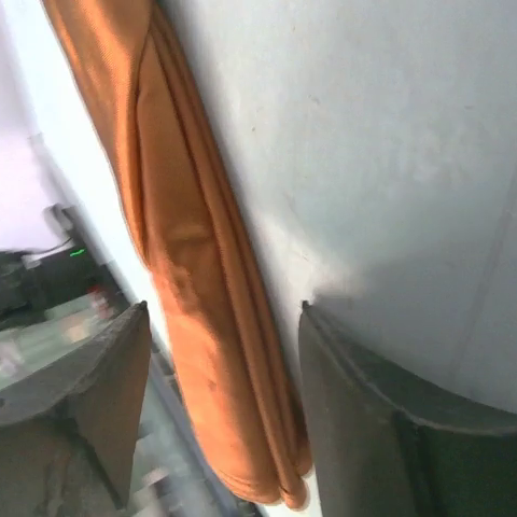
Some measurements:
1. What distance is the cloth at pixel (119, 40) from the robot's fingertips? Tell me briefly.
Around 3.7 inches to the cloth at pixel (119, 40).
